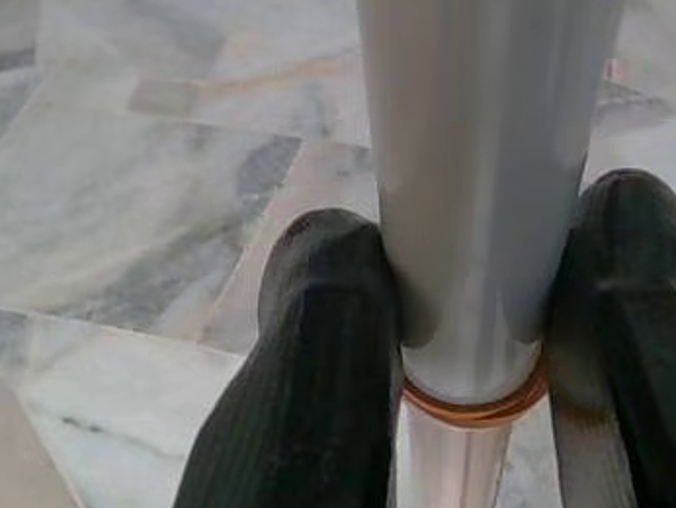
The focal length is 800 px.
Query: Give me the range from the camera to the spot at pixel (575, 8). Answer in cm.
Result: Looks like 5.8 centimeters.
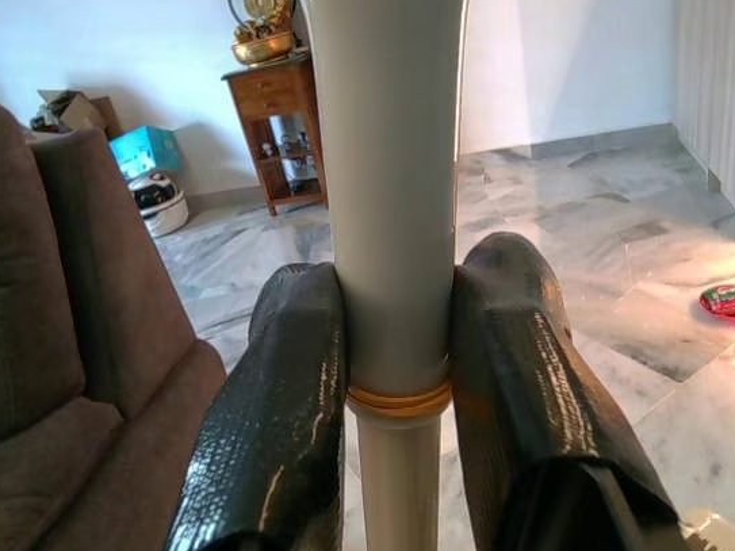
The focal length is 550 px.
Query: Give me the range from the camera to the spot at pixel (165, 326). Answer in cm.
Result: Looks like 82.0 centimeters.
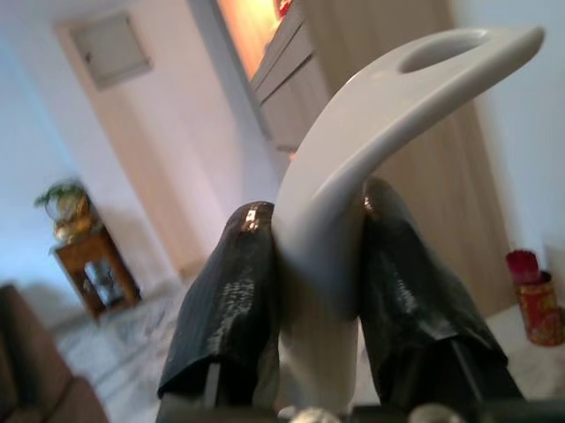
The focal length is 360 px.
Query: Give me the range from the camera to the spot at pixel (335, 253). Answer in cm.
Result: Looks like 6.9 centimeters.
